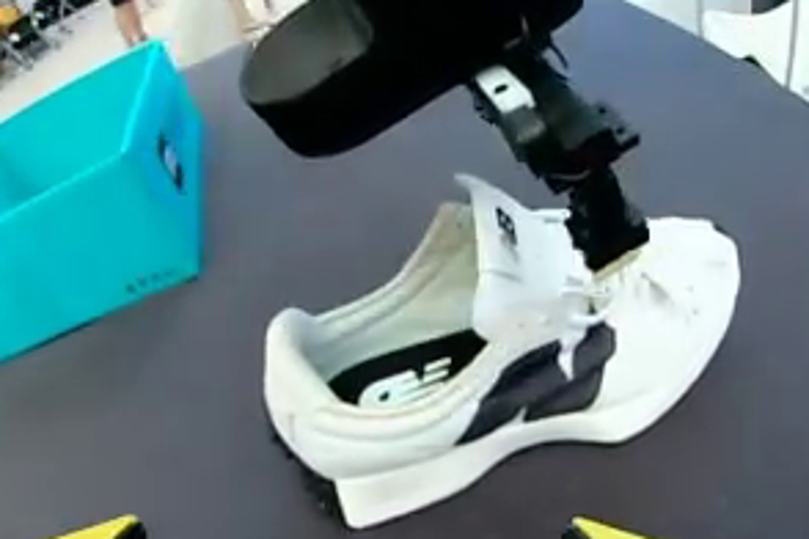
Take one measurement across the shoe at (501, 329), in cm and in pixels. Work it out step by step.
Actual span ~ 13.1 cm
Opposite edges: (460, 206), (540, 443)
Apparent span = sqrt((540 - 460)**2 + (443 - 206)**2) = 250 px
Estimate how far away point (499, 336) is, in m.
0.250
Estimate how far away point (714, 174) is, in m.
0.416
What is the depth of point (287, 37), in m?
0.186
